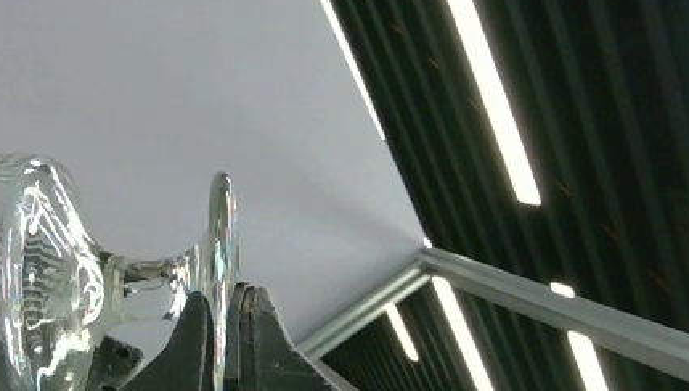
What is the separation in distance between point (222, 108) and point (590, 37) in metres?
1.54

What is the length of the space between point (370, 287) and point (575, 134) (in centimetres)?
153.5

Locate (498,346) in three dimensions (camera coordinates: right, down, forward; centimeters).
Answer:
(72.7, 73.5, 350.8)

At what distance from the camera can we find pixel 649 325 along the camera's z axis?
732mm

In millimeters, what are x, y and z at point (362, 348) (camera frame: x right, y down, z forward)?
(92, 950, 4371)

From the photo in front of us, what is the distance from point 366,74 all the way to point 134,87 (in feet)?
7.84

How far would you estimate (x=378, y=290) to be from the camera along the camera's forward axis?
100.5cm

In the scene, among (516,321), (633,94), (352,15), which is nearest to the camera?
(633,94)

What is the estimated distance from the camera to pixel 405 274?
1.01 m

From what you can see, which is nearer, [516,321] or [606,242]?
[606,242]

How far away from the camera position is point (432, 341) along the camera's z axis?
3.92m

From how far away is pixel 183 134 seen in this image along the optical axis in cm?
83.6

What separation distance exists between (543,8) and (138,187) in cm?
167.2

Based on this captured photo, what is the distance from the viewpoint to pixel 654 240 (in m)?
2.28

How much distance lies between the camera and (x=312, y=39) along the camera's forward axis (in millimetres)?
901

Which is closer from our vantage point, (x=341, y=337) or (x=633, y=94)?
(x=341, y=337)

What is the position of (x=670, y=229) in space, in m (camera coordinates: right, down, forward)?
(0.943, 0.101, 2.210)

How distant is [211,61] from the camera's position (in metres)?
0.84

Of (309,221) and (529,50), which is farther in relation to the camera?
(529,50)

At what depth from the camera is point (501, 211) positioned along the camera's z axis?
2864 millimetres

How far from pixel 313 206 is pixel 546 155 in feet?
5.60

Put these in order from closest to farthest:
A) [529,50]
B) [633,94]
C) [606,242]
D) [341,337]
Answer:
[341,337] < [633,94] < [529,50] < [606,242]

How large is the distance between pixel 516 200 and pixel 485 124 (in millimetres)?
317
